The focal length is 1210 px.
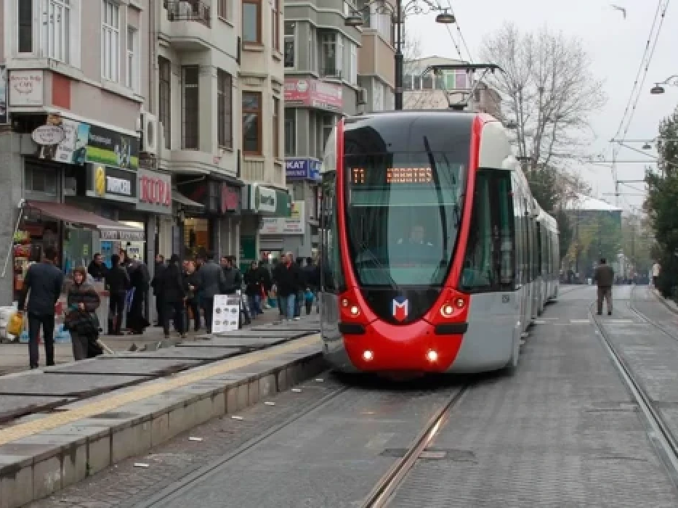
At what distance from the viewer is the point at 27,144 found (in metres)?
22.3

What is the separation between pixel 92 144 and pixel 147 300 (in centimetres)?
464

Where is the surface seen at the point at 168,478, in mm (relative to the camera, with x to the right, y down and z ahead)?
(-1258, 1665, 8928)

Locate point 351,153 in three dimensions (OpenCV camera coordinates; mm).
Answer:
(156, -1266, 15163)

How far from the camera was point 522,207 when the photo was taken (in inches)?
724

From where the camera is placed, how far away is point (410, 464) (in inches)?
370

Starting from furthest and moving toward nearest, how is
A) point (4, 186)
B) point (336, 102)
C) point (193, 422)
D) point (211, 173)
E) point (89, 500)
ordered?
point (336, 102), point (211, 173), point (4, 186), point (193, 422), point (89, 500)

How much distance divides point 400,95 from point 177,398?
21.6 metres

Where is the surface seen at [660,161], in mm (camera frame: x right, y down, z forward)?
(15463, -4460, 57953)

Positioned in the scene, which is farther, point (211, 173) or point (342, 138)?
point (211, 173)

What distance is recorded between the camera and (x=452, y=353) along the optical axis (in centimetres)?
1436

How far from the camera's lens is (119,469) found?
9.25 metres

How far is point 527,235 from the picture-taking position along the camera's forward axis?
2045 centimetres

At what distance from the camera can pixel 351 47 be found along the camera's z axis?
49.3m

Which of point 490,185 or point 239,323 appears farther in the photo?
point 239,323

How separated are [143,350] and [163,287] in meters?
6.16

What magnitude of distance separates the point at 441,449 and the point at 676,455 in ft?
6.31

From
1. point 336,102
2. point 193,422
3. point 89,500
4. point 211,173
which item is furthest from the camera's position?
point 336,102

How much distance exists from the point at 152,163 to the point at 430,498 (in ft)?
73.0

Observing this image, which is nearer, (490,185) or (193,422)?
(193,422)

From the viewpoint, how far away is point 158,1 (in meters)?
29.8

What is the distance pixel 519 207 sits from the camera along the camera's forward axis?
17221mm

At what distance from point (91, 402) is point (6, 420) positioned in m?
1.42
